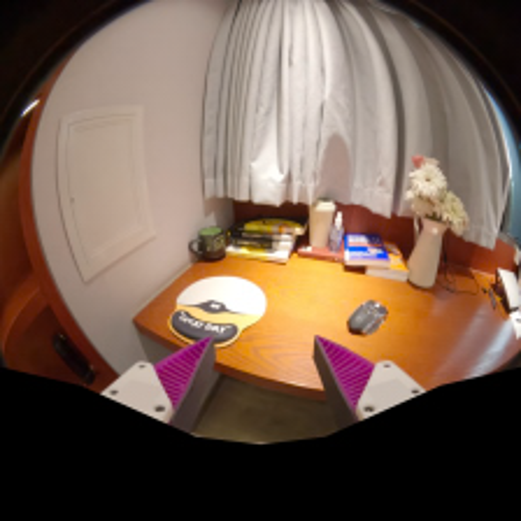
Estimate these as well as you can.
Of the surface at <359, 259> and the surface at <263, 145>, the surface at <359, 259> is lower.
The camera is thirty-three centimetres above the table.
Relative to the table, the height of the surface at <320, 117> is forty-six centimetres.
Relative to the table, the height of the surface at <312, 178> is twenty-seven centimetres.
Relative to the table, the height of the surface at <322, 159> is thirty-three centimetres.
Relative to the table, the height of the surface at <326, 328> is zero centimetres.
